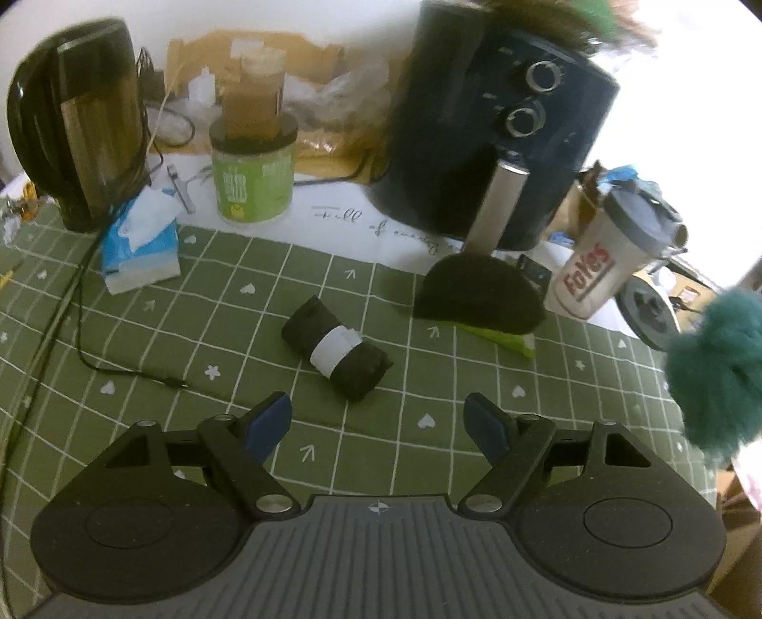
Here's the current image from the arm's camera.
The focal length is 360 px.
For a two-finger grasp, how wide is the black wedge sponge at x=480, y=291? 70 mm
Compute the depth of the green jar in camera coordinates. 315 mm
